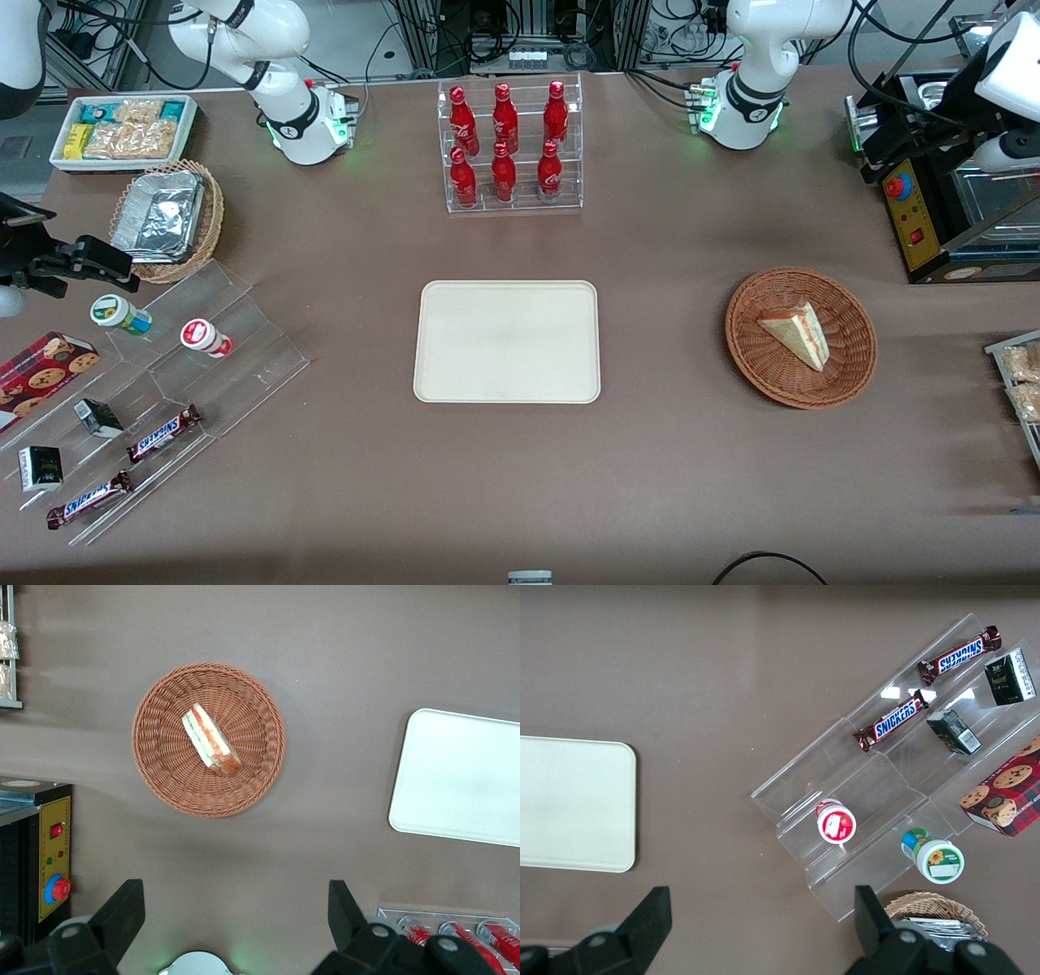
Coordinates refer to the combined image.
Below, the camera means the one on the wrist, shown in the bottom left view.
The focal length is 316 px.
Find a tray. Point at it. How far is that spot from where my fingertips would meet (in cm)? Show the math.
Where the fingertips would meet: pixel (239, 885), depth ≈ 16.3 cm
Tray: pixel (463, 780), depth ≈ 67.9 cm
Forward = object depth - fingertip depth = 67.9 - 16.3 = 51.6 cm
Right of the fingertips ≈ 44.8 cm
Down from the fingertips ≈ -5.9 cm
Straight-line distance = sqrt(forward^2 + right^2 + down^2) = sqrt(51.6^2 + 44.8^2 + (-5.9)^2) = 68.6 cm
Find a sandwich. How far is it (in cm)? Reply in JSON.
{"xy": [209, 739], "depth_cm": 55.2}
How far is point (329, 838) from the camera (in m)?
0.690
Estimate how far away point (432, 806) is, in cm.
68.5
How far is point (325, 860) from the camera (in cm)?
69.6
